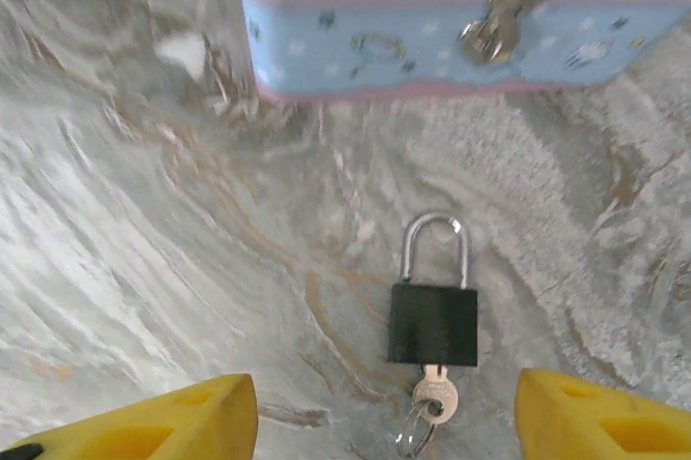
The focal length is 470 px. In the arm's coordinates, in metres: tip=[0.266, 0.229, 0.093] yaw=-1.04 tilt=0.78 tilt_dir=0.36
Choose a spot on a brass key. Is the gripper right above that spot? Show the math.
Brass key: pixel (433, 398)
Spot straight below the gripper: (352, 386)
Error right in the picture: about 0.029 m
Error up in the picture: about -0.004 m
Picture right, in the arm's axes = (cos(yaw), sin(yaw)) = (cos(-1.04), sin(-1.04)) = (0.506, -0.862)
Picture up, in the arm's axes = (-sin(yaw), cos(yaw)) = (0.862, 0.506)
Move = error right * picture right + error up * picture up = 0.029 * (0.506, -0.862) + (-0.004) * (0.862, 0.506) = (0.011, -0.027) m
Goal = tip + move = (0.266, 0.229) + (0.011, -0.027) = (0.277, 0.202) m
Distance to move = sqrt(0.011^2 + (-0.027)^2) = 0.029 m
Lined up (within 0.02 m)? 0.029 >= 0.02, so no
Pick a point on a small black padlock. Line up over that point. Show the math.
Small black padlock: pixel (433, 323)
Spot straight below the gripper: (352, 386)
Error right in the picture: about 0.027 m
Error up in the picture: about 0.021 m
Picture right, in the arm's axes = (cos(yaw), sin(yaw)) = (cos(-1.04), sin(-1.04)) = (0.506, -0.862)
Picture up, in the arm's axes = (-sin(yaw), cos(yaw)) = (0.862, 0.506)
Move = error right * picture right + error up * picture up = 0.027 * (0.506, -0.862) + 0.021 * (0.862, 0.506) = (0.032, -0.013) m
Goal = tip + move = (0.266, 0.229) + (0.032, -0.013) = (0.298, 0.216) m
Distance to move = sqrt(0.032^2 + (-0.013)^2) = 0.035 m
Lined up to begin with (within 0.02 m)? 0.035 >= 0.02, so no
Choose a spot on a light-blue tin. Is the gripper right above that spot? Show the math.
Light-blue tin: pixel (476, 17)
Spot straight below the gripper: (352, 386)
Error right in the picture: about 0.036 m
Error up in the picture: about 0.116 m
Picture right, in the arm's axes = (cos(yaw), sin(yaw)) = (cos(-1.04), sin(-1.04)) = (0.506, -0.862)
Picture up, in the arm's axes = (-sin(yaw), cos(yaw)) = (0.862, 0.506)
Move = error right * picture right + error up * picture up = 0.036 * (0.506, -0.862) + 0.116 * (0.862, 0.506) = (0.118, 0.028) m
Goal = tip + move = (0.266, 0.229) + (0.118, 0.028) = (0.384, 0.257) m
Distance to move = sqrt(0.118^2 + 0.028^2) = 0.121 m
Lined up (within 0.02 m)? 0.121 >= 0.02, so no
